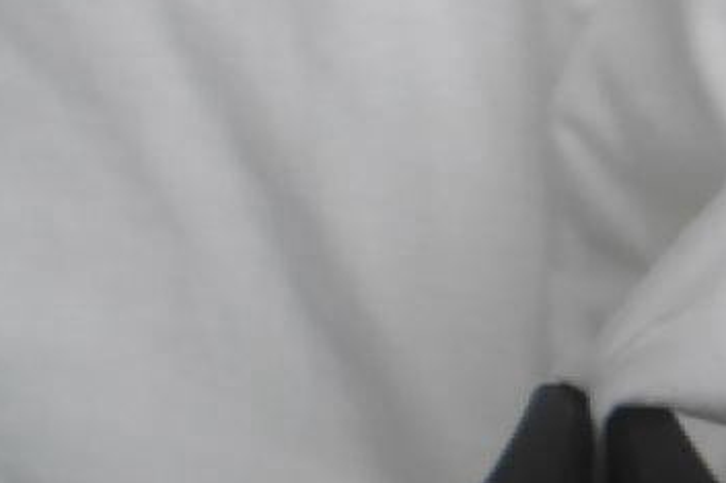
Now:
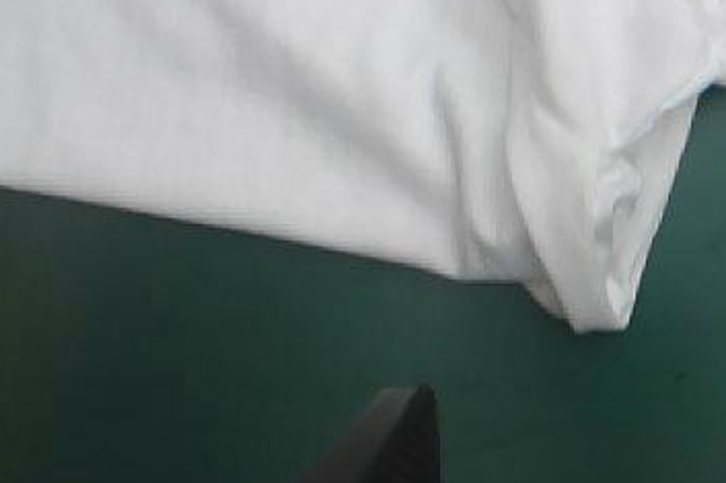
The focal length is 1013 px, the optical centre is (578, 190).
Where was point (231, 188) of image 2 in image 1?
out of view
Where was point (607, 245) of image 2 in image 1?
out of view
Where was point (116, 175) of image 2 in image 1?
out of view
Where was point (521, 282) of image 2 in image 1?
out of view
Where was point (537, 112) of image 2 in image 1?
out of view
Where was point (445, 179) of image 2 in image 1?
out of view
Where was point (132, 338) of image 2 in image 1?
out of view
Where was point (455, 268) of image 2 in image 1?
out of view
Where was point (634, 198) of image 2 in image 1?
out of view
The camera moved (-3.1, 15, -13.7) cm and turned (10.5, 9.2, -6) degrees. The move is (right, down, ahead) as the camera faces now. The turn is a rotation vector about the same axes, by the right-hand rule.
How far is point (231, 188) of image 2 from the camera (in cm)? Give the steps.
Same point in image 1: out of view, so can't triangulate
Estimated depth ≈ 30.5 cm
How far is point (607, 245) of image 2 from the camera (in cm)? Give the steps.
Same point in image 1: out of view, so can't triangulate
Estimated depth ≈ 27.7 cm
